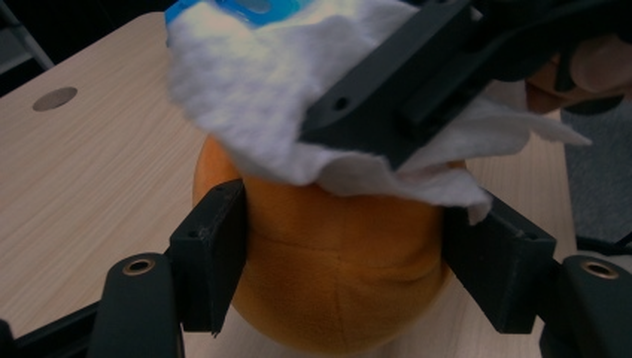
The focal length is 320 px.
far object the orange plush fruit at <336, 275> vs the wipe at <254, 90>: orange plush fruit
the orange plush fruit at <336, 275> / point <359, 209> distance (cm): 1.8
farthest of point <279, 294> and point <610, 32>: point <279, 294>
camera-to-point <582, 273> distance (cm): 6.1
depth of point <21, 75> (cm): 167.2
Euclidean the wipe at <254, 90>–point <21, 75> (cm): 228.4
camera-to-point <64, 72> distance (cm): 42.8
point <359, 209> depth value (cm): 7.9
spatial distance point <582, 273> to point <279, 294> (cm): 6.6
